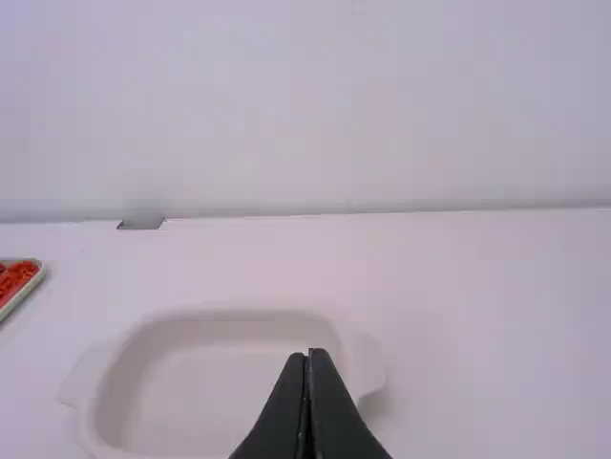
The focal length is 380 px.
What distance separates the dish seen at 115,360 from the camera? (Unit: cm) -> 29.4 centimeters.
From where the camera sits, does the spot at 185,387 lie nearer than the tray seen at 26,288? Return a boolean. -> True
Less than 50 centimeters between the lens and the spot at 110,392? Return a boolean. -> True
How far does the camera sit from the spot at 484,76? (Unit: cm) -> 50.8 centimeters.
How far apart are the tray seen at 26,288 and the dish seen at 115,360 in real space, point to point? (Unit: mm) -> 212 millimeters.
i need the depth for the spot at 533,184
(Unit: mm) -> 588 millimeters.
